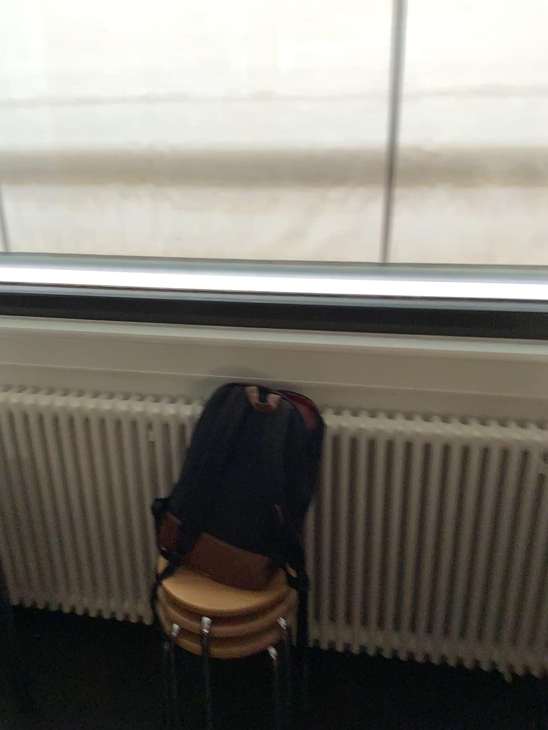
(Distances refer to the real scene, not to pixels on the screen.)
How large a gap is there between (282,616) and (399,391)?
636 mm

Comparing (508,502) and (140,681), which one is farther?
(140,681)

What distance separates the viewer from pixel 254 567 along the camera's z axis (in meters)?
1.37

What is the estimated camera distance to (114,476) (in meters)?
1.74

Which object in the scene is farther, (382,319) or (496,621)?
(496,621)

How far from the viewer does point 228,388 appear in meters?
1.46

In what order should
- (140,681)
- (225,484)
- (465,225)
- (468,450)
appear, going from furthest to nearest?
(140,681)
(465,225)
(468,450)
(225,484)

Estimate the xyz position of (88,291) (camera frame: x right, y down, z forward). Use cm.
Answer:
(-52, -19, 173)

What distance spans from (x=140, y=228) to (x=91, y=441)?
646mm

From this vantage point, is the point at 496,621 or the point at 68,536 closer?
the point at 496,621

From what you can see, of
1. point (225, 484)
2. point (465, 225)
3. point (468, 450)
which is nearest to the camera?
point (225, 484)

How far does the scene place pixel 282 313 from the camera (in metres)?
1.61

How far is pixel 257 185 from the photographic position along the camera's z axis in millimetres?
1733

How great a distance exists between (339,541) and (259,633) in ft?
1.32

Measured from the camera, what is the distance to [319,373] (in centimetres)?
156

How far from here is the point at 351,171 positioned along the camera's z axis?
165 centimetres

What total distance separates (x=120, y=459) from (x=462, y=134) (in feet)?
4.13

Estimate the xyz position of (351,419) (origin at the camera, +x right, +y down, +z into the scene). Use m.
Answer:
(0.20, 0.16, 1.57)

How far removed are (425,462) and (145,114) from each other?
1.23m

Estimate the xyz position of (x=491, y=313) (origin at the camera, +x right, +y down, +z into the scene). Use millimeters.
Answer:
(564, -112, 1578)

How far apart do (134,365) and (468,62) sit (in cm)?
115

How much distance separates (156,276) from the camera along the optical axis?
175cm

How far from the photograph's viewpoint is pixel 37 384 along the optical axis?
5.93 feet
